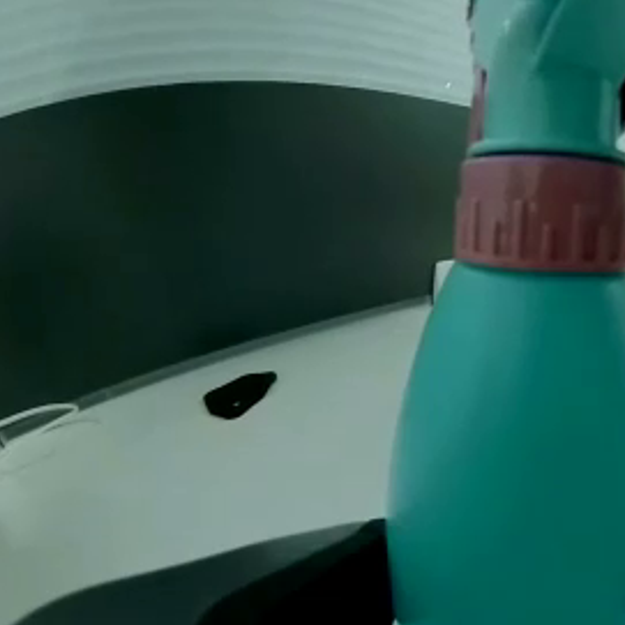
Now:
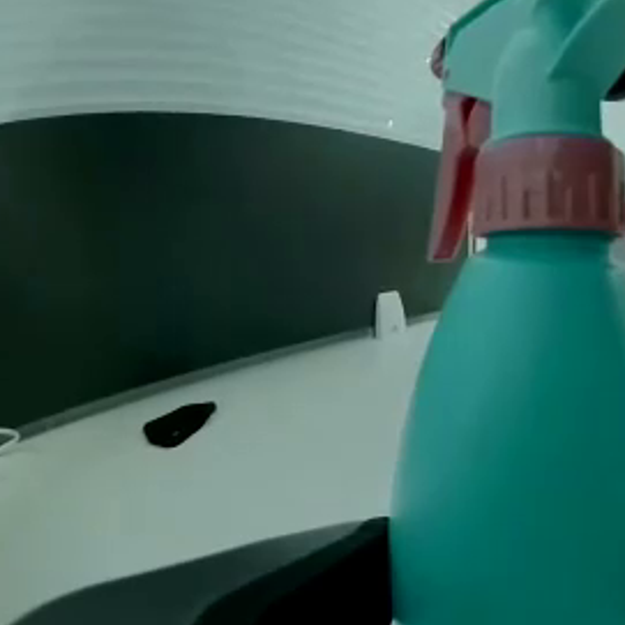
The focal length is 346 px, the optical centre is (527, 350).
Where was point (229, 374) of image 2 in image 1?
[290, 342]
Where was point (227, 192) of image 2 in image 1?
[277, 162]
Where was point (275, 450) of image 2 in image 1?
[331, 426]
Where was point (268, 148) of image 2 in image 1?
[318, 115]
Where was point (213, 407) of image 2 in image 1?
[273, 377]
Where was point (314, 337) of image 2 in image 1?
[370, 306]
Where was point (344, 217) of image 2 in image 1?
[399, 184]
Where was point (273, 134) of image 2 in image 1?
[322, 101]
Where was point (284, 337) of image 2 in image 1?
[340, 306]
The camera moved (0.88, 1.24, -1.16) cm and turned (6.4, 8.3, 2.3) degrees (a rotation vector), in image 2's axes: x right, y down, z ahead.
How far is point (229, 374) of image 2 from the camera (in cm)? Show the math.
Match in image 1: (290, 342)
Lens distortion: too large to triangulate
Depth ≈ 28.2 cm
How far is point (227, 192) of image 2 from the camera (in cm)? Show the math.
Match in image 1: (277, 162)
Lens distortion: too large to triangulate
Depth ≈ 24.1 cm
